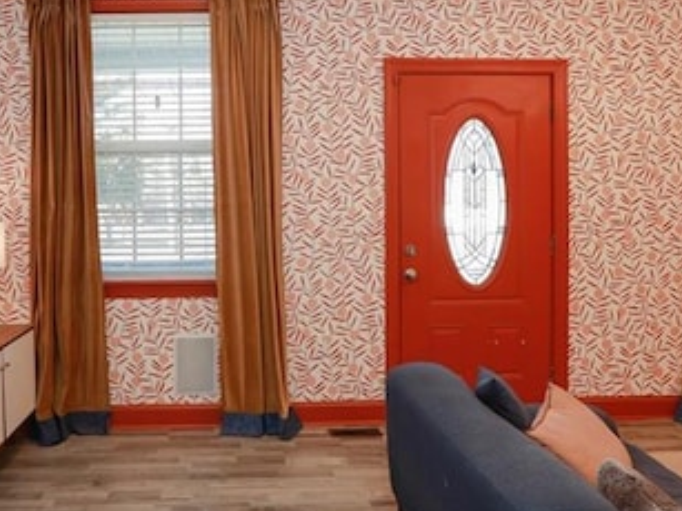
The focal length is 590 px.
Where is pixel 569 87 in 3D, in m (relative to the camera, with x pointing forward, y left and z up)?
(3.87, -1.38, 1.06)

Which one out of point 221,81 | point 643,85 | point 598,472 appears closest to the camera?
point 598,472

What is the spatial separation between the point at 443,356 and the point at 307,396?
2.89 feet

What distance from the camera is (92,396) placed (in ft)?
11.0

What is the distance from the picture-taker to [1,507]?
8.33ft

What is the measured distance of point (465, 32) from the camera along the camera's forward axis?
3.71m

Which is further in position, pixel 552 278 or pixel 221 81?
pixel 552 278

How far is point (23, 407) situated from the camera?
298 centimetres

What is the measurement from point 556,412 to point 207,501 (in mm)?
1594

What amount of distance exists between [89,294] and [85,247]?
0.27 meters

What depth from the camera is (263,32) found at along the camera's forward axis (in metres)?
3.35

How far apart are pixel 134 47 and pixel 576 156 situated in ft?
9.26

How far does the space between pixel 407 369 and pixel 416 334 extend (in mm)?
1498

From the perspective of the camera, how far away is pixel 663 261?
407 centimetres

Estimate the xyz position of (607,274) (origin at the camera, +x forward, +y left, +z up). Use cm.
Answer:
(402, -162, -10)

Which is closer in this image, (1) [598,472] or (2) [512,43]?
(1) [598,472]

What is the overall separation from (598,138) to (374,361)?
6.45ft

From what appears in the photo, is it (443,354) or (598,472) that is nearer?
(598,472)

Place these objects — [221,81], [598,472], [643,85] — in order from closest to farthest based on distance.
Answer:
[598,472] → [221,81] → [643,85]

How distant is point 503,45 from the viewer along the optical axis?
3.76m

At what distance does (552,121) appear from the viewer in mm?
3876

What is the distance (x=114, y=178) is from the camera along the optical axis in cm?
342

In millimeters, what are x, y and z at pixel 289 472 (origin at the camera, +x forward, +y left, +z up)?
(3082, 287, -1092)
